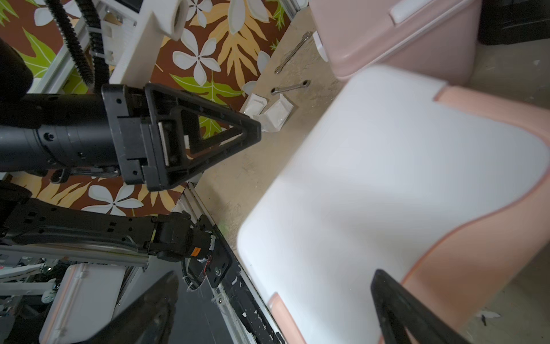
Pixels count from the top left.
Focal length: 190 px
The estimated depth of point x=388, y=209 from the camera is 13.8 centimeters.
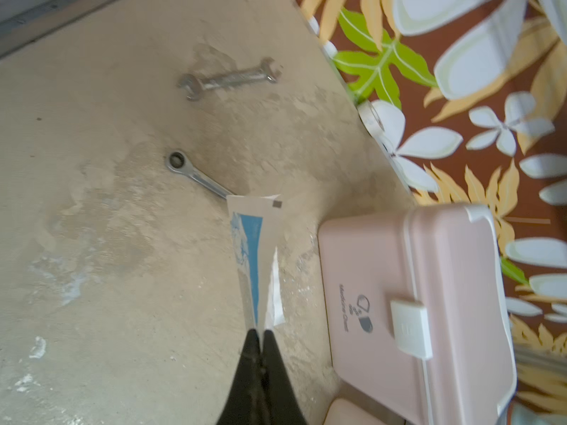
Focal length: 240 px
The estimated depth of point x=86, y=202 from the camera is 19.0 centimeters.
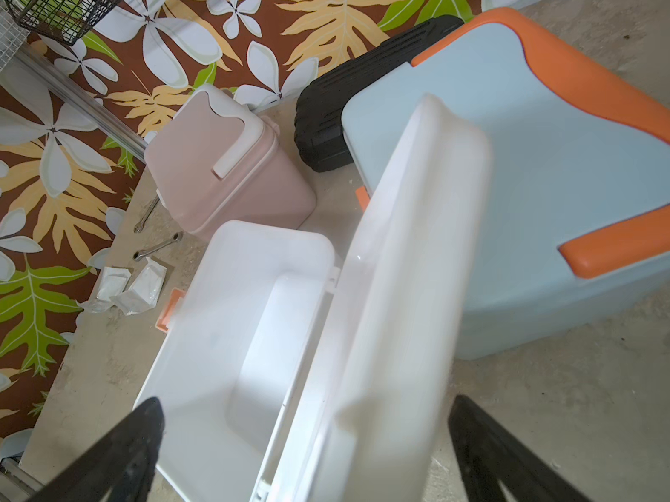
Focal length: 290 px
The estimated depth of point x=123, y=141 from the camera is 74.8 centimeters.
